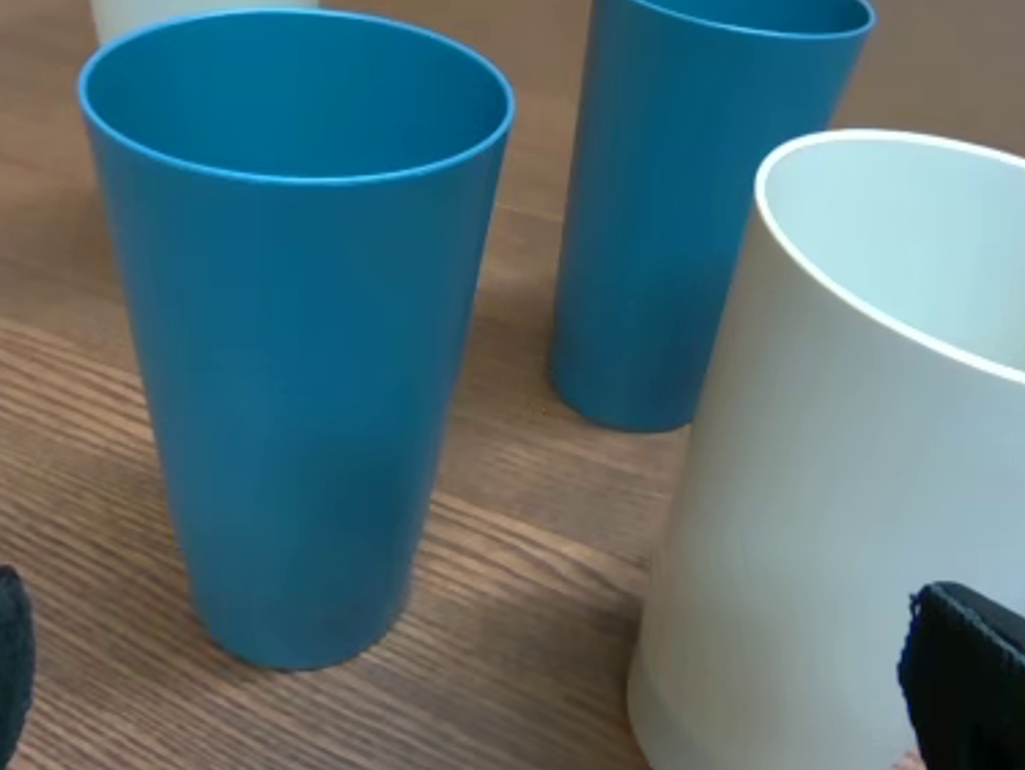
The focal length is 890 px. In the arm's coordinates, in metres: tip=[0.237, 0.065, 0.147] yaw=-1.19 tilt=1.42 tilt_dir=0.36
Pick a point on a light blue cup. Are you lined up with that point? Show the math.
Light blue cup: at (300, 127)
Where the gripper would land if lowered vertically: below the picture
Error right in the picture ≈ -0.045 m
Error up in the picture ≈ 0.161 m
Picture right, in the arm's axes = (cos(yaw), sin(yaw)) = (cos(-1.19), sin(-1.19)) = (0.372, -0.928)
Picture up, in the arm's axes = (-sin(yaw), cos(yaw)) = (0.928, 0.372)
Move = error right × picture right + error up × picture up = -0.045 × (0.372, -0.928) + 0.161 × (0.928, 0.372) = (0.133, 0.102) m
New position = tip + move = (0.237, 0.065) + (0.133, 0.102) = (0.370, 0.167) m
Length of the move = √(0.133² + 0.102²) = 0.168 m
Lined up (within 0.02 m)? 0.168 ≥ 0.02, so no
